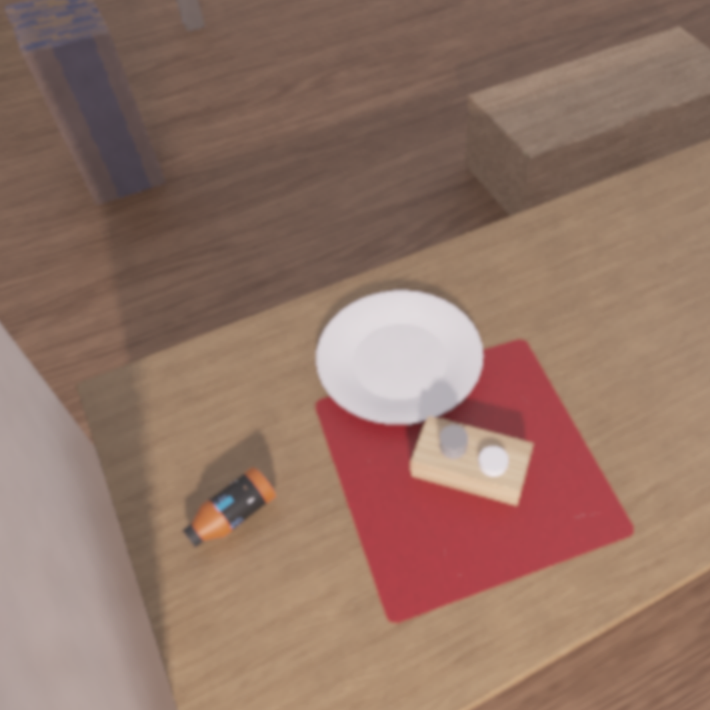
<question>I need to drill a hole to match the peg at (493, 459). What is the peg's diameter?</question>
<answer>Roughly 1.5 inches.</answer>
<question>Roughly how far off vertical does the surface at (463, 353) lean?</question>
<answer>Roughly 70 degrees.</answer>
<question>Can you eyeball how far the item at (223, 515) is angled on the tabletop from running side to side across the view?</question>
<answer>Roughly 40 degrees.</answer>
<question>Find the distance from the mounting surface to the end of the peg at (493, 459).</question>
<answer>Roughly 0.5 inches.</answer>
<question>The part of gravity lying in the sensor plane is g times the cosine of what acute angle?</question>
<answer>Roughly 53 degrees.</answer>
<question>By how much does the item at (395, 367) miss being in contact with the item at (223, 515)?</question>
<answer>Roughly 6.3 inches.</answer>
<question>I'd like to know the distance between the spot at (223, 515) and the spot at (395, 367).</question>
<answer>Roughly 13.9 inches.</answer>
